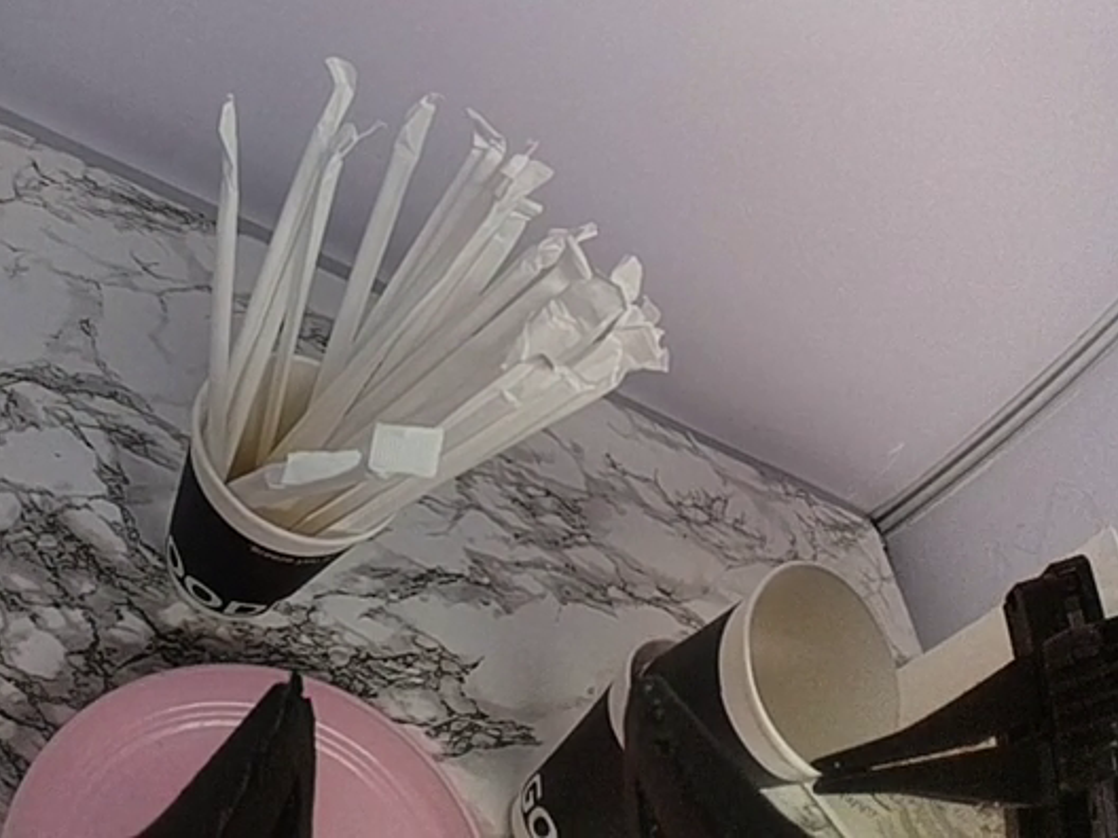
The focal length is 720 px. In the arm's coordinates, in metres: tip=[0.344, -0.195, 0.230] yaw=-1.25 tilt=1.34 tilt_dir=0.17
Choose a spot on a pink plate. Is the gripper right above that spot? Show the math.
Pink plate: pixel (113, 769)
Going straight down, the gripper lands: below the picture
Gap right in the picture ≈ -0.028 m
Gap up in the picture ≈ 0.026 m
Picture right, in the arm's axes = (cos(yaw), sin(yaw)) = (cos(-1.25), sin(-1.25)) = (0.315, -0.949)
Picture up, in the arm's axes = (-sin(yaw), cos(yaw)) = (0.949, 0.315)
Move = gap right × picture right + gap up × picture up = -0.028 × (0.315, -0.949) + 0.026 × (0.949, 0.315) = (0.016, 0.035) m
Goal = tip + move = (0.344, -0.195) + (0.016, 0.035) = (0.360, -0.160) m
Distance to move = √(0.016² + 0.035²) = 0.038 m
Lined up (within 0.02 m)? 0.038 ≥ 0.02, so no
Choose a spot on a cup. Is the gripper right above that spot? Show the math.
Cup: pixel (790, 678)
Going straight down, the gripper lands: below the picture
Gap right in the picture ≈ 0.211 m
Gap up in the picture ≈ 0.069 m
Picture right, in the arm's axes = (cos(yaw), sin(yaw)) = (cos(-1.25), sin(-1.25)) = (0.315, -0.949)
Picture up, in the arm's axes = (-sin(yaw), cos(yaw)) = (0.949, 0.315)
Move = gap right × picture right + gap up × picture up = 0.211 × (0.315, -0.949) + 0.069 × (0.949, 0.315) = (0.132, -0.179) m
Goal = tip + move = (0.344, -0.195) + (0.132, -0.179) = (0.476, -0.374) m
Distance to move = √(0.132² + (-0.179)²) = 0.222 m
Lined up (within 0.02 m)? 0.222 ≥ 0.02, so no
